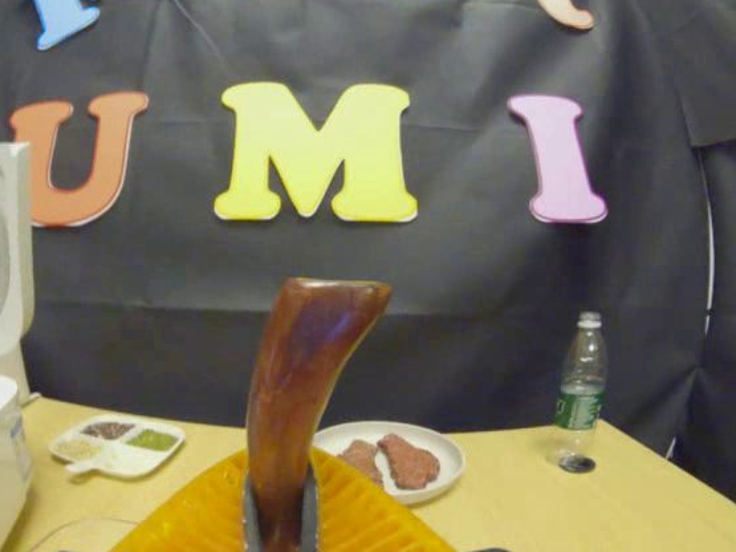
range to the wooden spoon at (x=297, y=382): 103 millimeters
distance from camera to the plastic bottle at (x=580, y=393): 495 millimeters
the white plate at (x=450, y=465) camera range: 487 millimeters
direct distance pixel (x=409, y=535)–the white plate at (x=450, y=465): 452 millimeters
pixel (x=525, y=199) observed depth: 791 millimeters
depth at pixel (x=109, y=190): 650 millimeters
